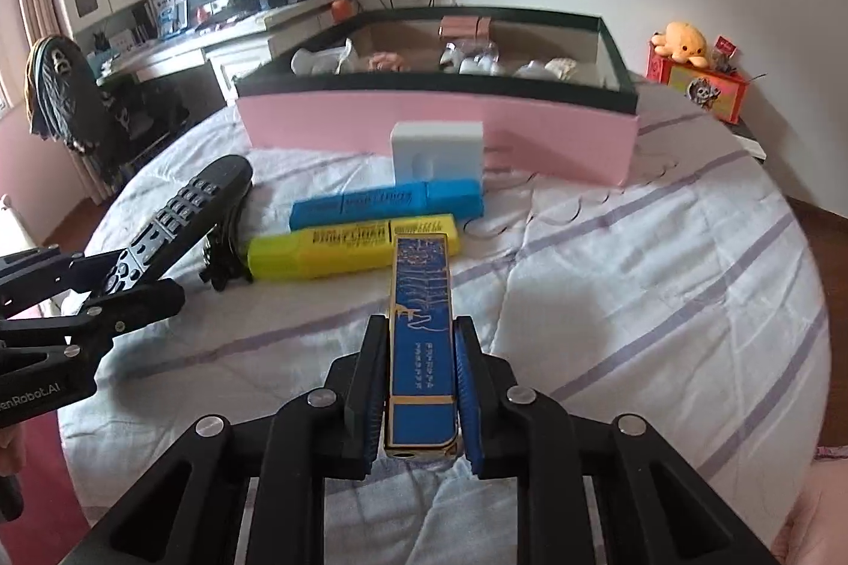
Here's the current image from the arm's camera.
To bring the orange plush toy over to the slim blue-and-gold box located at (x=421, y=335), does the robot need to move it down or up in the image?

Down.

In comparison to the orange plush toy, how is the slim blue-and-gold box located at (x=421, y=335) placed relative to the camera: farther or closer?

Closer.

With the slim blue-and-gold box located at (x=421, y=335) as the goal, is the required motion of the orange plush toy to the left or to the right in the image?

Left.

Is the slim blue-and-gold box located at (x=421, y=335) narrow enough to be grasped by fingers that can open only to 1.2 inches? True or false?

True.

